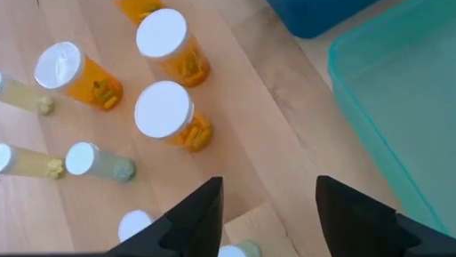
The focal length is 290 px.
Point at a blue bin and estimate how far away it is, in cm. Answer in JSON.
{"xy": [313, 4], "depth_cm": 21.6}
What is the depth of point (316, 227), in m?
0.223
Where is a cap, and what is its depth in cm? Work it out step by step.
Position in the image: (165, 105)
Opposite edges: (141, 131), (183, 89)
Size in pixels = √((183 − 141)² + (131 − 89)²) = 59 px
True size ≈ 4.2 cm
Depth = focal length × true size / size in pixels = 290 × 4.2 / 59 = 20.6 cm
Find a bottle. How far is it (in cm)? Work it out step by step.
Position in the image: (68, 73)
Opposite edges: (72, 97), (88, 57)
Size in pixels = √((88 − 72)² + (97 − 57)²) = 43 px
True size ≈ 3.8 cm
Depth = focal length × true size / size in pixels = 290 × 3.8 / 43 = 25.6 cm
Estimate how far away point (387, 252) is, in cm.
6.5
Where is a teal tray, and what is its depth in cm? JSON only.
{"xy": [429, 66], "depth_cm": 23.4}
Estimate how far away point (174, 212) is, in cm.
7.4
